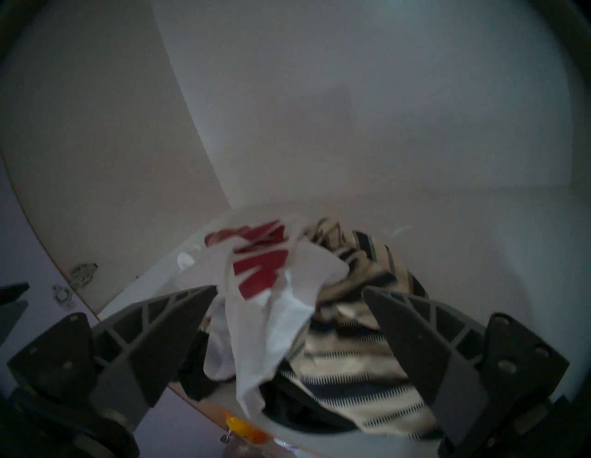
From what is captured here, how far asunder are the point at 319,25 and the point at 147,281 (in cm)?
68.7

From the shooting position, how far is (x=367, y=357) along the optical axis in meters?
0.158

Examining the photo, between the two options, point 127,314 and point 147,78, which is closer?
point 127,314

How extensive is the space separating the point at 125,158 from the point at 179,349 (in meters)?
0.616

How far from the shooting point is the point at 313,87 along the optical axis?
1.565 feet

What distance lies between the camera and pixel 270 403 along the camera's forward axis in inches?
7.39

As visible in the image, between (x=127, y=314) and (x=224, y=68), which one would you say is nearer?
(x=127, y=314)

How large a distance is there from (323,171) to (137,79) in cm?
56.0

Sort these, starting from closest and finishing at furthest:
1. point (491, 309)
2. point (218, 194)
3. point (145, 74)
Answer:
1. point (491, 309)
2. point (145, 74)
3. point (218, 194)

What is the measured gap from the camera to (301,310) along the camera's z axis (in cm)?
18.0

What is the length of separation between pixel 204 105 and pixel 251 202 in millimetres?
327

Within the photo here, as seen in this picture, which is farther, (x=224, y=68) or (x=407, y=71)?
(x=224, y=68)

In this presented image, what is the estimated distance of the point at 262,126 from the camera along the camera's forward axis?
1.916ft

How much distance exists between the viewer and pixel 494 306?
21.0 cm

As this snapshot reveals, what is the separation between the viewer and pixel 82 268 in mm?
425

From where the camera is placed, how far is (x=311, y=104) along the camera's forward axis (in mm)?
500

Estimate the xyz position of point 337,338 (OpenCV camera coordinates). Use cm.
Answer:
(3.7, 9.1, 17.5)

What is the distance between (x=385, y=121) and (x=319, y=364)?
0.470 m

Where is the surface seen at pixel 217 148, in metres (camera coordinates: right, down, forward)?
(-0.237, -0.246, 0.693)

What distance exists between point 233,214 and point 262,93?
37.0cm

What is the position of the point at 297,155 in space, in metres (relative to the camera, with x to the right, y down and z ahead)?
(0.013, -0.187, 0.587)

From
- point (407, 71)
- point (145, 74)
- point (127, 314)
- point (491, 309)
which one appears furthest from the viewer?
point (145, 74)

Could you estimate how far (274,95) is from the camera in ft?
1.723
